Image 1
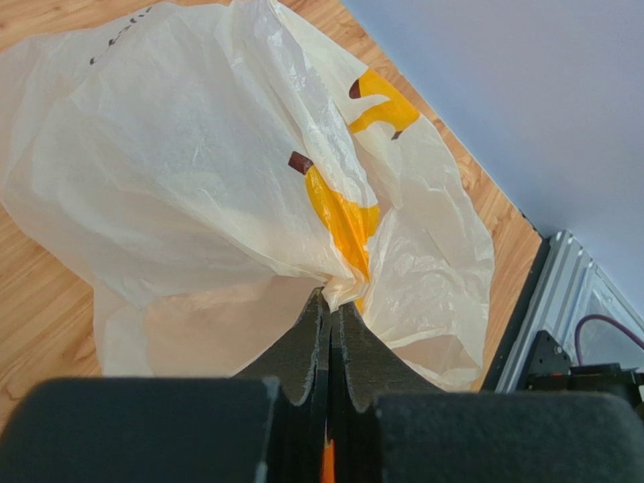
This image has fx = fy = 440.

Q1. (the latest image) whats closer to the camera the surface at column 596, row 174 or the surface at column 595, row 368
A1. The surface at column 595, row 368.

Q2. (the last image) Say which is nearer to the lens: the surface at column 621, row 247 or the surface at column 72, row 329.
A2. The surface at column 72, row 329.

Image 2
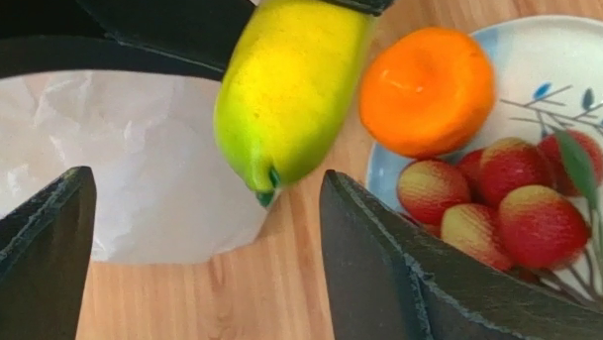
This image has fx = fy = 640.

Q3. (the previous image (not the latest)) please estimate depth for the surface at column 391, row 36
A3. 25.3 inches.

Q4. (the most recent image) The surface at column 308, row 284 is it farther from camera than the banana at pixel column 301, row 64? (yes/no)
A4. Yes.

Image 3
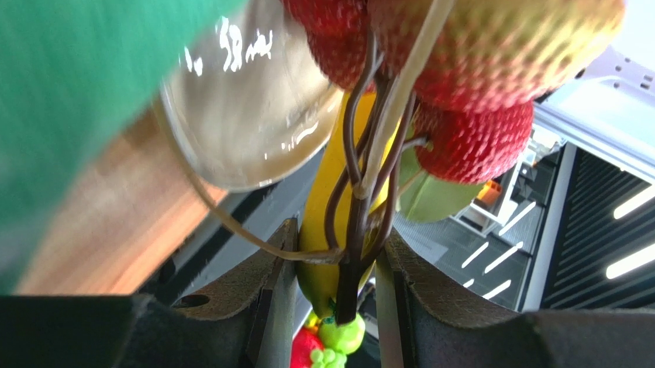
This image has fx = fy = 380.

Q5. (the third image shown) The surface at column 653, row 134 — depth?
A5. 14.8 inches.

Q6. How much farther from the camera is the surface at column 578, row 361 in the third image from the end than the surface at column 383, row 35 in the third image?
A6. 21.8 inches.

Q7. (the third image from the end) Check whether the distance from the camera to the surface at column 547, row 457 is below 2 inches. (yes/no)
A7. Yes.

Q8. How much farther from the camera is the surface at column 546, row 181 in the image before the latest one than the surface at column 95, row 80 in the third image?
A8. 10.6 inches.

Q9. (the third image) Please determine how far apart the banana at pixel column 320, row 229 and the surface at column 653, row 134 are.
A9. 16.9 inches.

